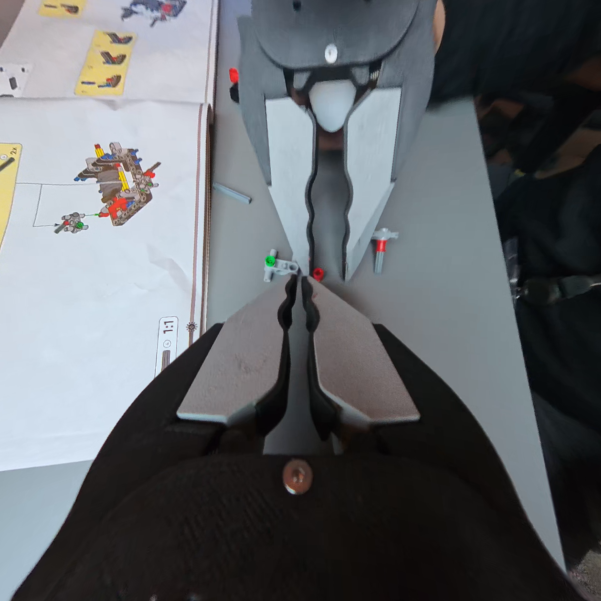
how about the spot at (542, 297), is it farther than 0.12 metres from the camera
yep

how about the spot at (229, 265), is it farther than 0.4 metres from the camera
nope

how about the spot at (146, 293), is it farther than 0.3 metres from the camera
nope

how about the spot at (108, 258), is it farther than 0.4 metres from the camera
nope

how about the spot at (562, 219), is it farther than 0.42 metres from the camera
nope

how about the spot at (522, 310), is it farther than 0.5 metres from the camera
nope

